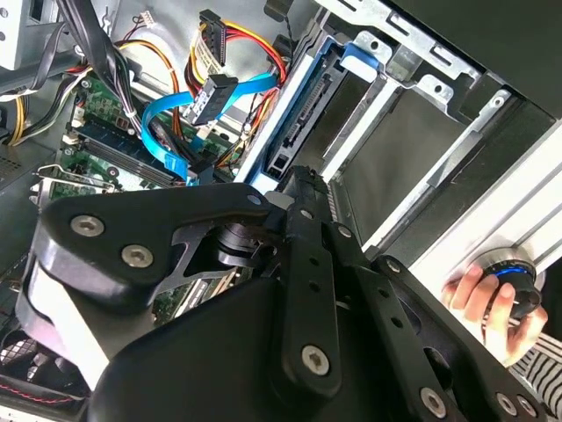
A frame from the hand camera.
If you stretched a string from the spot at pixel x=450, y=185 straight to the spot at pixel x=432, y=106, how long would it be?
About 3.5 inches

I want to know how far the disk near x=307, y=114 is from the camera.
About 6.7 inches

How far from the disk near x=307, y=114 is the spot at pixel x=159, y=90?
About 7.7 inches

